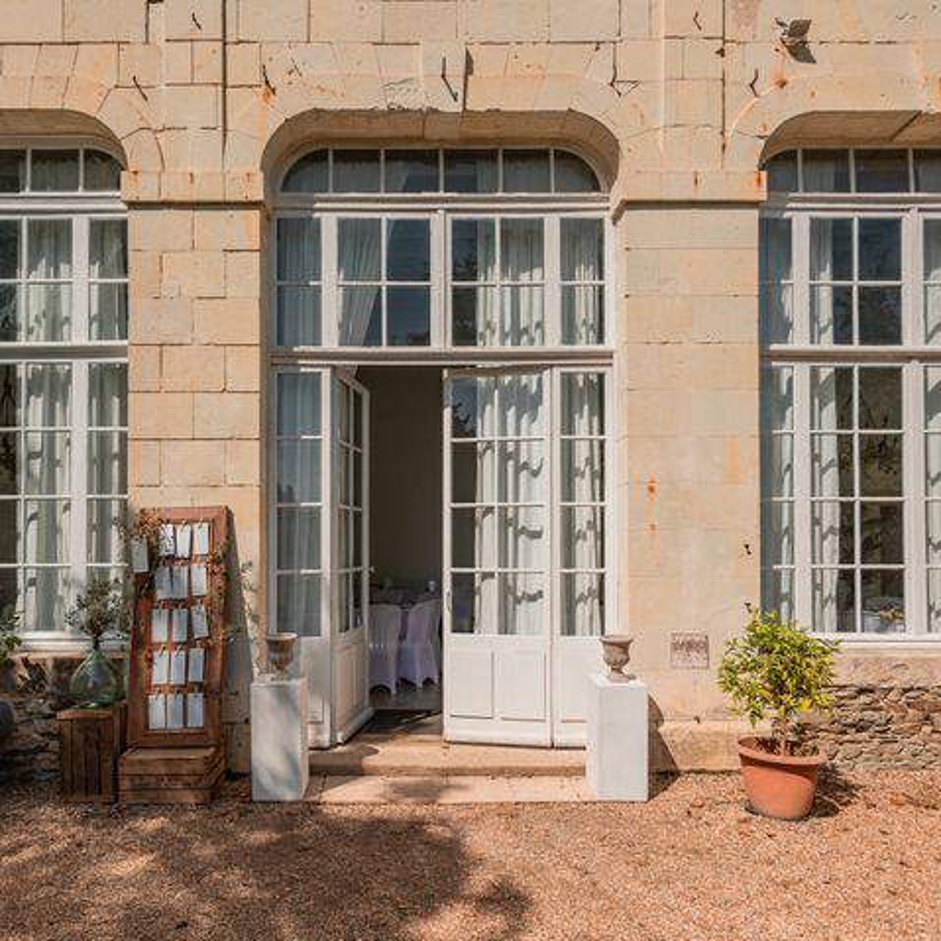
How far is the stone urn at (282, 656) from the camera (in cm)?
418.0
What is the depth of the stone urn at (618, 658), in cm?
419.5
